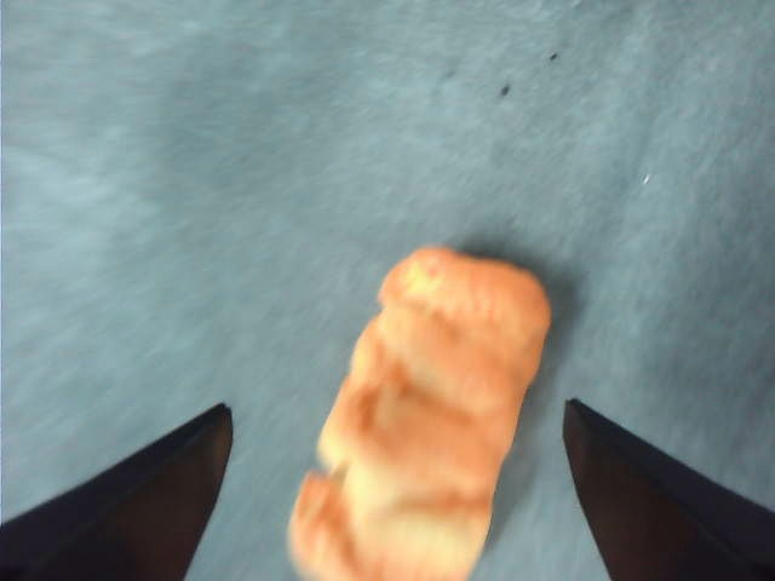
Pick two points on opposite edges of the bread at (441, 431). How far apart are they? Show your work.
True size ~ 5.5 cm
Edge pixels: (336, 399), (507, 452)
Size in pixels = sqrt((507 - 336)**2 + (452 - 399)**2) = 179 px
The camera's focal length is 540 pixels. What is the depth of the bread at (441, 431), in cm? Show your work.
Distance from the camera = focal length * true size / size in pixels = 540 * 5.5 / 179 = 16.6 cm
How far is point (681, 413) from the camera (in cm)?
17.7
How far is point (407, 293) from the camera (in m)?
0.174
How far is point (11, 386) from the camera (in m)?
0.238
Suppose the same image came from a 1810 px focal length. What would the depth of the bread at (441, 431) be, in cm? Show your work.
Distance from the camera = focal length * true size / size in pixels = 1810 * 5.5 / 179 = 55.6 cm
